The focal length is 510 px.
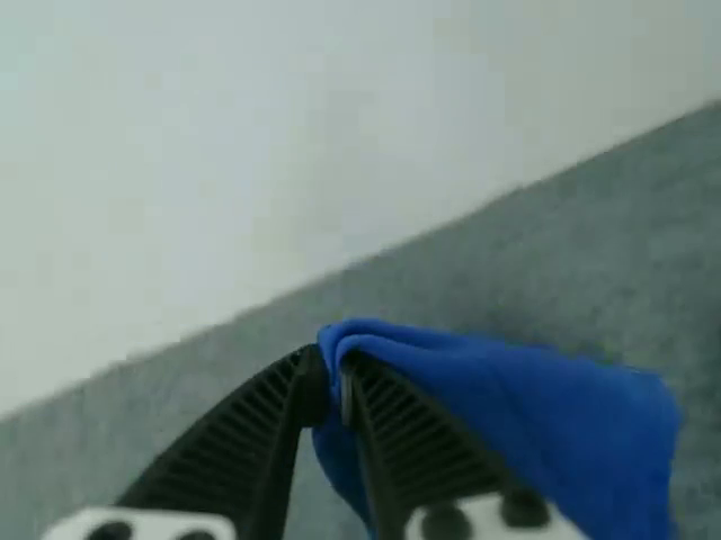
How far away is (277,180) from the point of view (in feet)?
1.40

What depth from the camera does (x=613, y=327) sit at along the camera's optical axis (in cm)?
39.5

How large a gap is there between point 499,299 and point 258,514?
37.7cm

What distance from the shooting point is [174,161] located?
1.252 feet

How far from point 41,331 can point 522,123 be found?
0.47 metres

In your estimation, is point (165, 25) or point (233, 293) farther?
point (233, 293)

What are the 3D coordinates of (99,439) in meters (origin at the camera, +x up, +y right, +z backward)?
(-0.135, -0.207, -0.410)

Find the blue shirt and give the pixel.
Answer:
[506,395]

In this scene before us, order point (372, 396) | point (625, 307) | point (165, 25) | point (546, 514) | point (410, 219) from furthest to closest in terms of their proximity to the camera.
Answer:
1. point (410, 219)
2. point (625, 307)
3. point (165, 25)
4. point (372, 396)
5. point (546, 514)

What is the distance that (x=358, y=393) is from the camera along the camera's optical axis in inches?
4.40

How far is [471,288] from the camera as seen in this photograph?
0.44 m

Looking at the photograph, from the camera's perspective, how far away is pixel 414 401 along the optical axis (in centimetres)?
10.7

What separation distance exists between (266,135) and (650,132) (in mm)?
400

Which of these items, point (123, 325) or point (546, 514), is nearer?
point (546, 514)

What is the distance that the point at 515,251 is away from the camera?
46.0 cm

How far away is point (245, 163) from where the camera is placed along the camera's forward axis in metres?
0.41

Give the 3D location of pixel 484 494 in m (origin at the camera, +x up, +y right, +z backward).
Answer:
(-0.035, 0.020, -0.080)

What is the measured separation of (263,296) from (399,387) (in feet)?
1.23
